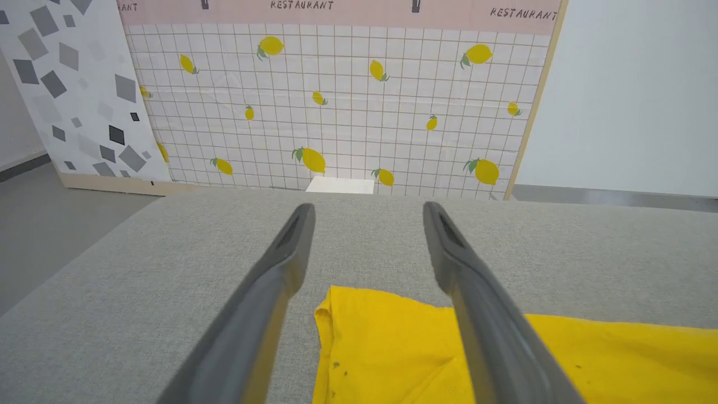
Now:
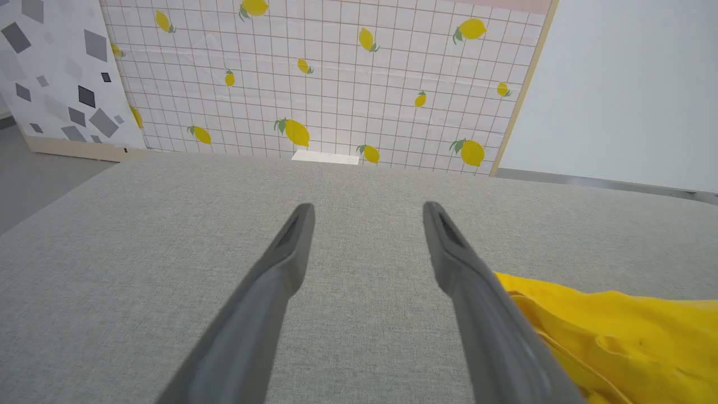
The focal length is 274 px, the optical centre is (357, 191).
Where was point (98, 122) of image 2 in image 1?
[127, 158]
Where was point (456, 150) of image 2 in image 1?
[470, 170]
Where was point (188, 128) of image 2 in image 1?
[211, 160]
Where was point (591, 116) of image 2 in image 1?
[606, 128]
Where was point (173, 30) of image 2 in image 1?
[196, 71]
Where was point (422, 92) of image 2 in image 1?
[433, 116]
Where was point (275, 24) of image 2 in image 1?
[291, 62]
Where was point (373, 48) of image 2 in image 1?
[384, 78]
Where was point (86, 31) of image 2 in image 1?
[117, 76]
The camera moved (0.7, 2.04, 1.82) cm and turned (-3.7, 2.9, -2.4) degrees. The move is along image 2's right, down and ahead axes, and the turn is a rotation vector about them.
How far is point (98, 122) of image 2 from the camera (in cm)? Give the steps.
Match in image 1: (127, 158)
Lens distortion: too large to triangulate
Estimated depth ≈ 97.2 cm
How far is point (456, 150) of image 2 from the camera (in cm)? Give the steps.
Match in image 1: (470, 170)
Lens distortion: small
Corrected for the turn = (470, 170) rotated by (3.7, -2.9, 2.4) degrees = (456, 157)
Disparity in y = 157 - 150 = 7 px, too small to triangulate
Estimated depth ≈ 91.8 cm
